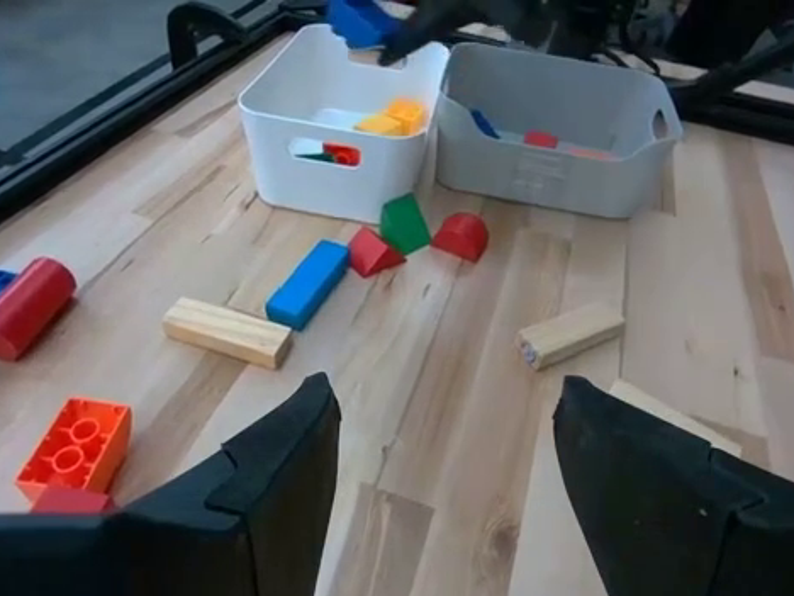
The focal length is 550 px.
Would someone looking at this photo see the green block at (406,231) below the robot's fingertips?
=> no
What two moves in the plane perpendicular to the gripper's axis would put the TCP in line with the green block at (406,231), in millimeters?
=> 2 left / 31 down
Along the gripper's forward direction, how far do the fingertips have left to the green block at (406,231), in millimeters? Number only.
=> 318
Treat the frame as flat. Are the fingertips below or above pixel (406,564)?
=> above
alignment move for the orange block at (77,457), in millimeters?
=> 162 left / 100 down
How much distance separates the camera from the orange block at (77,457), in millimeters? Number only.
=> 261
